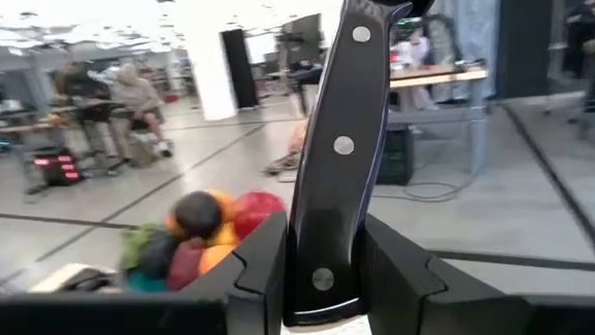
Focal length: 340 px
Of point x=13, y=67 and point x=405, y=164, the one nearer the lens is point x=405, y=164.
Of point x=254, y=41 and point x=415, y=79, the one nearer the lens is point x=415, y=79.
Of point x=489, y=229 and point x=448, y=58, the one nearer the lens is point x=489, y=229.
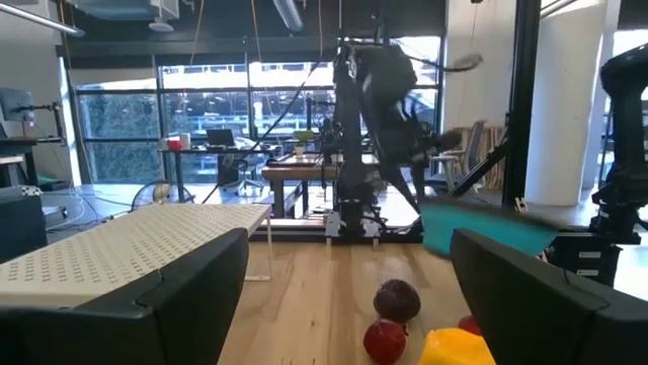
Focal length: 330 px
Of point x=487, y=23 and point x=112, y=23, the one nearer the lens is point x=487, y=23.
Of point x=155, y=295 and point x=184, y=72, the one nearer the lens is point x=155, y=295.
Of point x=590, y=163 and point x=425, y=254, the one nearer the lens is point x=425, y=254.
